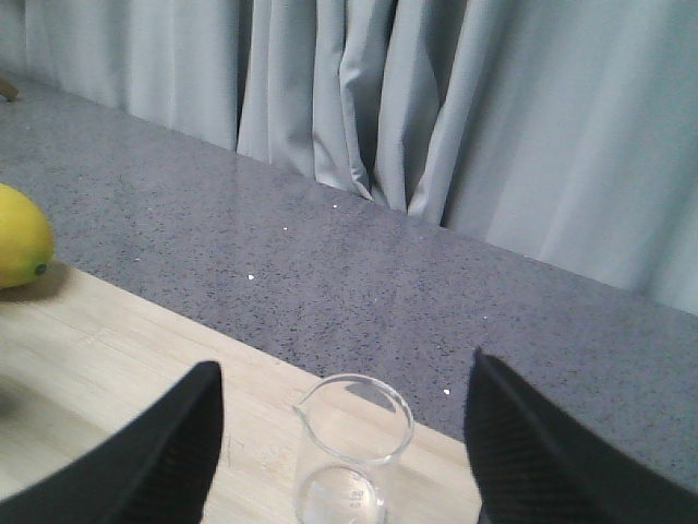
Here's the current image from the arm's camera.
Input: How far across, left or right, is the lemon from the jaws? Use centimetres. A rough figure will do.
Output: left by 20 centimeters
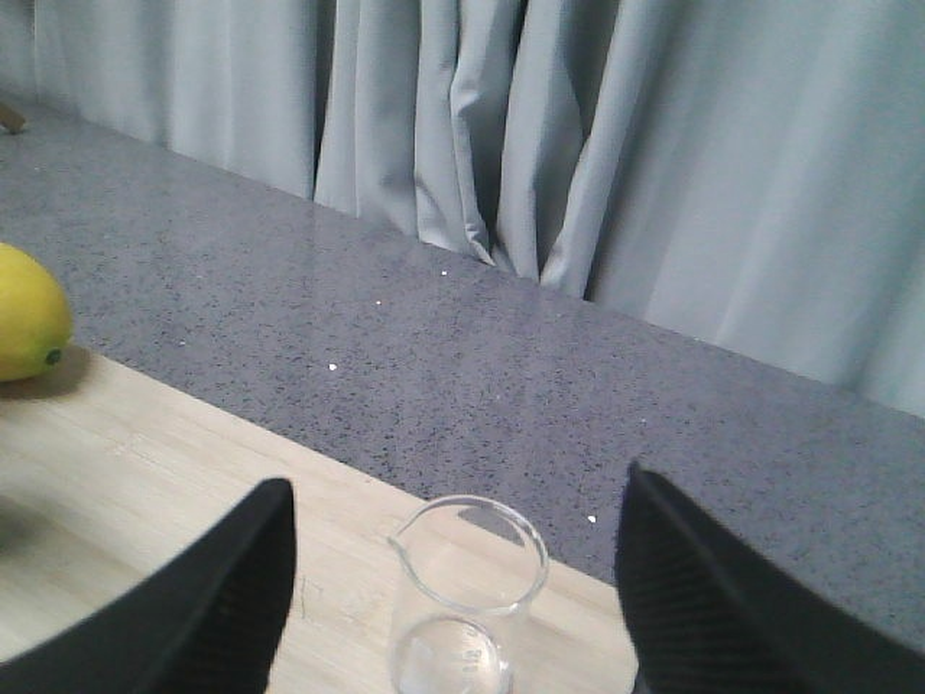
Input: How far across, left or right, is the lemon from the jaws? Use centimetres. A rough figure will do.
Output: left by 20 centimeters
